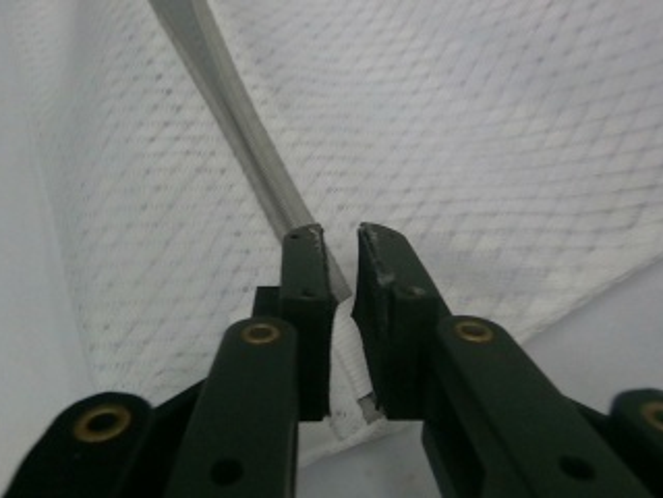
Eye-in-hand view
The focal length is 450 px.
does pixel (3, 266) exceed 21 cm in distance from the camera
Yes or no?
No.

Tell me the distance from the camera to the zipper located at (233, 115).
15.6 cm.

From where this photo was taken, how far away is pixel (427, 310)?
7.5 cm.

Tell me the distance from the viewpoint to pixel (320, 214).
12.9 cm.

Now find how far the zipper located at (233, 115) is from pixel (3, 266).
9.9 cm.

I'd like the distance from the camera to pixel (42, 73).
19.5 cm.

